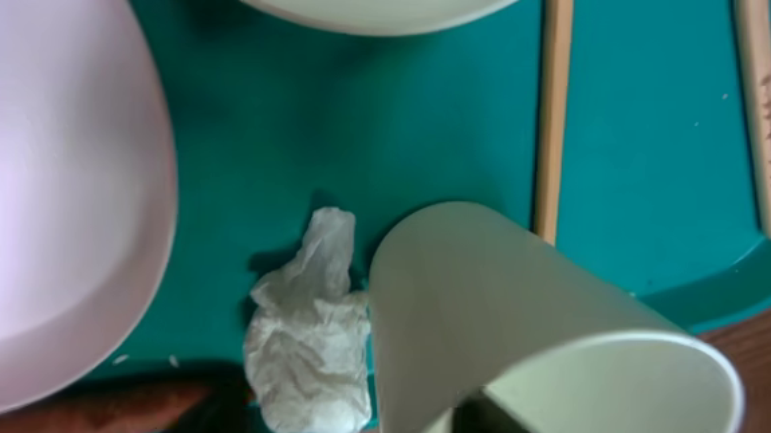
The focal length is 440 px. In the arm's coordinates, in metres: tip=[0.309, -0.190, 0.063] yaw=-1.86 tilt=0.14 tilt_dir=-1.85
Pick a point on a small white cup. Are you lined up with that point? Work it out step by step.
Small white cup: at (551, 350)
Where the gripper would land: (326, 271)
Offset right in the picture: about 0.033 m
Offset up in the picture: about 0.023 m, after correcting for the viewing angle (in raw pixels, the point is below the landing spot)
Picture right, in the arm's axes = (cos(yaw), sin(yaw)) = (cos(-1.86), sin(-1.86)) = (-0.285, -0.958)
Picture up, in the arm's axes = (-sin(yaw), cos(yaw)) = (0.958, -0.285)
Move = offset right * picture right + offset up * picture up = 0.033 * (-0.285, -0.958) + 0.023 * (0.958, -0.285) = (0.013, -0.038) m
New position = tip + move = (0.309, -0.190) + (0.013, -0.038) = (0.322, -0.228) m
Distance to move = sqrt(0.013^2 + (-0.038)^2) = 0.040 m
Lined up (within 0.02 m)? 0.040 >= 0.02, so no
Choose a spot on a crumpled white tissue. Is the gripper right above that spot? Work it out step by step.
Crumpled white tissue: at (311, 341)
Where the gripper would land: (326, 271)
Offset right in the picture: about -0.006 m
Offset up in the picture: about -0.024 m
Picture right, in the arm's axes = (cos(yaw), sin(yaw)) = (cos(-1.86), sin(-1.86)) = (-0.285, -0.958)
Picture up, in the arm's axes = (-sin(yaw), cos(yaw)) = (0.958, -0.285)
Move = offset right * picture right + offset up * picture up = -0.006 * (-0.285, -0.958) + (-0.024) * (0.958, -0.285) = (-0.021, 0.013) m
New position = tip + move = (0.309, -0.190) + (-0.021, 0.013) = (0.288, -0.177) m
Distance to move = sqrt((-0.021)^2 + 0.013^2) = 0.025 m
Lined up (within 0.02 m)? 0.025 >= 0.02, so no
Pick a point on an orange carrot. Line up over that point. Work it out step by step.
Orange carrot: at (43, 429)
Where the gripper would land: (326, 271)
Offset right in the picture: about -0.101 m
Offset up in the picture: about -0.055 m
Picture right, in the arm's axes = (cos(yaw), sin(yaw)) = (cos(-1.86), sin(-1.86)) = (-0.285, -0.958)
Picture up, in the arm's axes = (-sin(yaw), cos(yaw)) = (0.958, -0.285)
Move = offset right * picture right + offset up * picture up = -0.101 * (-0.285, -0.958) + (-0.055) * (0.958, -0.285) = (-0.024, 0.112) m
New position = tip + move = (0.309, -0.190) + (-0.024, 0.112) = (0.285, -0.078) m
Distance to move = sqrt((-0.024)^2 + 0.112^2) = 0.115 m
Already lined up (within 0.02 m)? 0.115 >= 0.02, so no
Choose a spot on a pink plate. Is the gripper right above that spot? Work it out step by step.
Pink plate: at (30, 201)
Where the gripper would land: (326, 271)
Offset right in the picture: about -0.089 m
Offset up in the picture: about 0.026 m
Picture right, in the arm's axes = (cos(yaw), sin(yaw)) = (cos(-1.86), sin(-1.86)) = (-0.285, -0.958)
Picture up, in the arm's axes = (-sin(yaw), cos(yaw)) = (0.958, -0.285)
Move = offset right * picture right + offset up * picture up = -0.089 * (-0.285, -0.958) + 0.026 * (0.958, -0.285) = (0.050, 0.078) m
New position = tip + move = (0.309, -0.190) + (0.050, 0.078) = (0.359, -0.112) m
Distance to move = sqrt(0.050^2 + 0.078^2) = 0.093 m
Lined up (within 0.02 m)? 0.093 >= 0.02, so no
